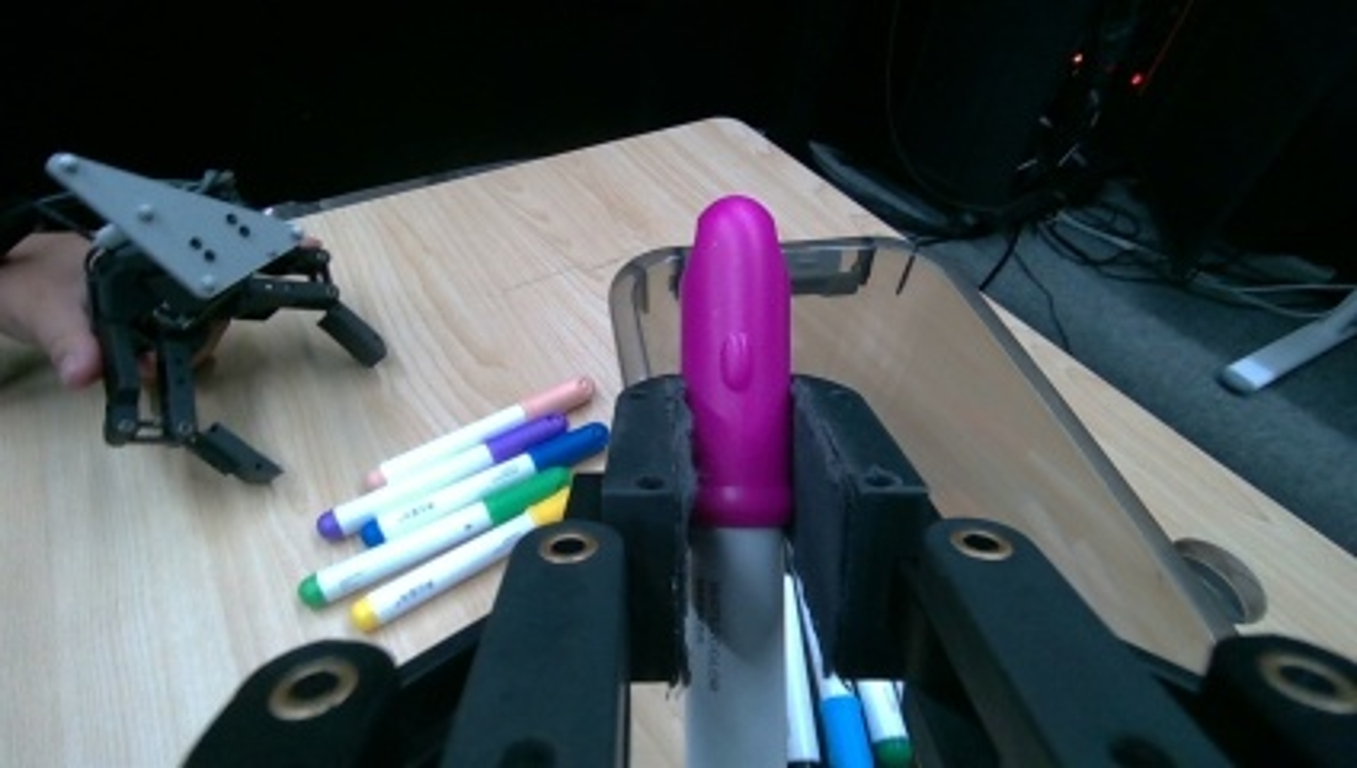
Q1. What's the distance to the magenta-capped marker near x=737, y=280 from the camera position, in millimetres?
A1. The depth is 112 millimetres.

